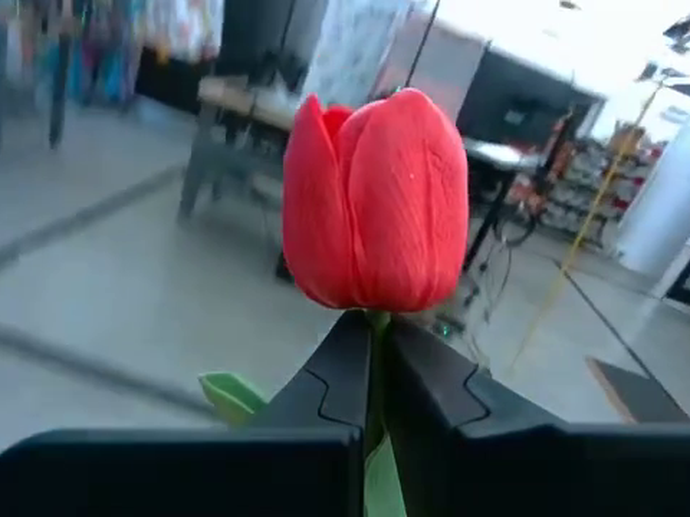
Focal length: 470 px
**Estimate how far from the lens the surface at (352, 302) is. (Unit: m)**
Its depth is about 0.10 meters.

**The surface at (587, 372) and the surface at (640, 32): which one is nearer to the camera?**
The closer one is the surface at (587, 372).

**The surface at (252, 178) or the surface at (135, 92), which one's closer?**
The nearer one is the surface at (252, 178).

